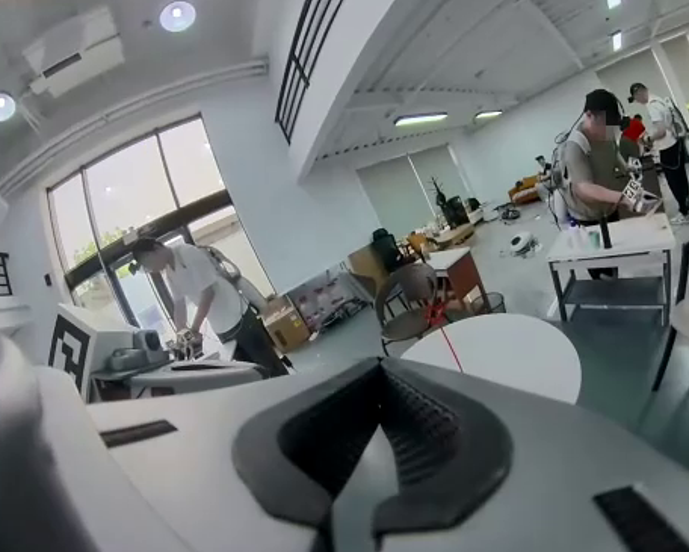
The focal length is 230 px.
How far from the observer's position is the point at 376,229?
15.535 ft

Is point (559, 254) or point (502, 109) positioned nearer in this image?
point (559, 254)

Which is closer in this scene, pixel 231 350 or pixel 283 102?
pixel 231 350

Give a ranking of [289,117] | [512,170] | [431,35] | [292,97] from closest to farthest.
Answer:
[431,35], [292,97], [289,117], [512,170]

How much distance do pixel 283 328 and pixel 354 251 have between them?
6.802 ft

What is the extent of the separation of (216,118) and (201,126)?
1.237 feet

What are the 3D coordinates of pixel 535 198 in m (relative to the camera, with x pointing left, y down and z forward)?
(-4.792, -1.859, 4.311)

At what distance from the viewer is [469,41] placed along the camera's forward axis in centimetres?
162.3

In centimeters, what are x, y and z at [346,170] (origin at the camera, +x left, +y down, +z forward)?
(0.1, -220.7, 449.6)

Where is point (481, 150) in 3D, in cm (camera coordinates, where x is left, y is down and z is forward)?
(-356.4, -330.7, 478.6)

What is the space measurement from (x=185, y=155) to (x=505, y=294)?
18.532 feet

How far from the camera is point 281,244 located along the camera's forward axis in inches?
165.48

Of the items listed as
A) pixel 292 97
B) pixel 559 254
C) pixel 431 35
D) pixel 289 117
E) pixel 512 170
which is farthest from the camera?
pixel 512 170

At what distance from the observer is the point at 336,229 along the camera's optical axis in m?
4.479

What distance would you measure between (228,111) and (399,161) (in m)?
3.855

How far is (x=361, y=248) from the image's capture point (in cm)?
456.9

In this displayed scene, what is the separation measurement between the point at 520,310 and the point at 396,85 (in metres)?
3.183

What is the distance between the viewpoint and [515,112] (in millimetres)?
3550

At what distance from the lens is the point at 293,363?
2.940m

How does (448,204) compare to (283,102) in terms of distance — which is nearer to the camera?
(283,102)

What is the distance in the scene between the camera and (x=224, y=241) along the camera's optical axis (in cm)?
416.4

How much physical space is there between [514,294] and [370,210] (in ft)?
10.899

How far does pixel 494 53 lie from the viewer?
1872 millimetres
